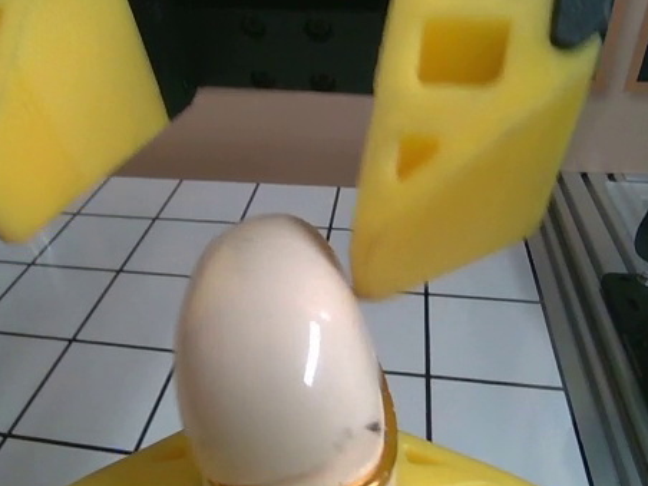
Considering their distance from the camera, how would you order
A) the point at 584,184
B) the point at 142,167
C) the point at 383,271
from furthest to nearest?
the point at 142,167
the point at 584,184
the point at 383,271

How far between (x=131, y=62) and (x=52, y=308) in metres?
0.458

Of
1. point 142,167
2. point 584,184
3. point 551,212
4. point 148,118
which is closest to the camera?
point 148,118

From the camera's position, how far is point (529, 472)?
1.221ft

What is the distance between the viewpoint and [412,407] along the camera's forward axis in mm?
416

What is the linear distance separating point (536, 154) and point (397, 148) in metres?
0.020

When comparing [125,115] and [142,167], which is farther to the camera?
[142,167]

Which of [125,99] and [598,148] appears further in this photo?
[598,148]

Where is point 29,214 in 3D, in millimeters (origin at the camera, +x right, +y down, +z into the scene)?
(-48, -5, 88)

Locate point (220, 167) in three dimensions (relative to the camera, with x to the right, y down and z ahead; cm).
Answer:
(-14.2, -10.3, 76.6)

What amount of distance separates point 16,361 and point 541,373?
42.3cm

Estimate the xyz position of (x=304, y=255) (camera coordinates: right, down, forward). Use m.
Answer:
(-0.002, 0.002, 0.067)

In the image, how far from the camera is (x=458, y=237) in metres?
0.079

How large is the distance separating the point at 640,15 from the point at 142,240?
22.51 inches

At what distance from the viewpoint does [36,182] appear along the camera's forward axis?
8.9 centimetres

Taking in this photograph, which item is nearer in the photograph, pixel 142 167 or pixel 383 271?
pixel 383 271

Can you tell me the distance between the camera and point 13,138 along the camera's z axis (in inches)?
3.26

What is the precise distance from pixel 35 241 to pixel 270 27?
0.562m

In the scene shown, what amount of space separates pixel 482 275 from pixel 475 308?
5.0 cm

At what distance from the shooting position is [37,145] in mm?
89

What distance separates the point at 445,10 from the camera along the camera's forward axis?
2.93 inches

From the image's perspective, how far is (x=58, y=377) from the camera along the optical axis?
440mm

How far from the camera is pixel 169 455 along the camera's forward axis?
0.077 metres
